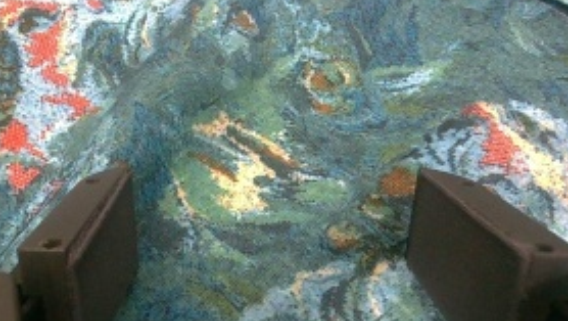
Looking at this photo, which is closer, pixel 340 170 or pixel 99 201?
pixel 99 201

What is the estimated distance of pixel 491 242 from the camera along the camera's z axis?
0.07 metres

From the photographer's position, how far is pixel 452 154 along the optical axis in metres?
0.12

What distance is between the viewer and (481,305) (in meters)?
0.07

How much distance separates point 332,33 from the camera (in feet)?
0.48

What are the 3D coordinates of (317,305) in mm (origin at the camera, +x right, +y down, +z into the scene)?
(7, 32, 99)

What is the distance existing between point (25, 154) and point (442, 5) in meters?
0.14

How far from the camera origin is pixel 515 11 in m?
0.15

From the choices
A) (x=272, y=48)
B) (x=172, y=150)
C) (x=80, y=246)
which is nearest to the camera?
(x=80, y=246)

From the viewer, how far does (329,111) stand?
12.9 centimetres

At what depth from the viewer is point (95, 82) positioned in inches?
4.91

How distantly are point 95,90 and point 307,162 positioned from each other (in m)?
0.06

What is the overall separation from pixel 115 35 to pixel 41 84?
2.8 cm

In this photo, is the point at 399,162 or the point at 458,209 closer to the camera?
the point at 458,209

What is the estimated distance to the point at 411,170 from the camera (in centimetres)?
11.9

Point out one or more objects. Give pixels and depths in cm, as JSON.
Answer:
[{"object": "wrinkled cloth", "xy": [250, 107], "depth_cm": 12.6}]

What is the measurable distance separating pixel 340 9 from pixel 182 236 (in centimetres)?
9.2

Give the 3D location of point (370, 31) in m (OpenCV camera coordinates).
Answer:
(0.027, -0.041, 0.148)
